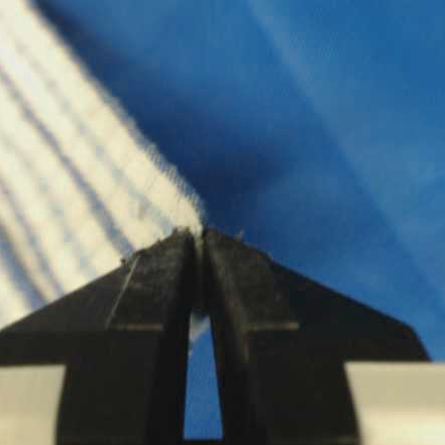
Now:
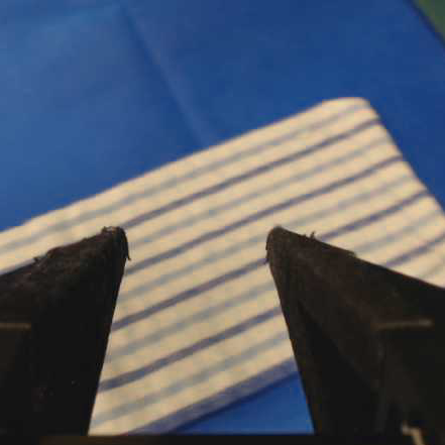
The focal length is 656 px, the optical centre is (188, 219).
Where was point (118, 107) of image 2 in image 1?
out of view
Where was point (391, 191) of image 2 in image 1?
out of view
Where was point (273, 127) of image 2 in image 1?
out of view
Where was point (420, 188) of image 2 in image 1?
out of view
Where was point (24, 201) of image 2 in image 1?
out of view
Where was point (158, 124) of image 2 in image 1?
out of view
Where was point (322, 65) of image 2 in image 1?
out of view
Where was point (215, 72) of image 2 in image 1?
out of view
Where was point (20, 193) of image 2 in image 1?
out of view
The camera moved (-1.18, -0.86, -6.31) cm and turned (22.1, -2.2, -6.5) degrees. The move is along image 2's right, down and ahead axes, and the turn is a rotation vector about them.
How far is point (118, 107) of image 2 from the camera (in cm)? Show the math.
In image 1: out of view, so can't triangulate
Estimated depth ≈ 41.9 cm
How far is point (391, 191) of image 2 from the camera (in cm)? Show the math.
In image 1: out of view, so can't triangulate
Estimated depth ≈ 36.6 cm
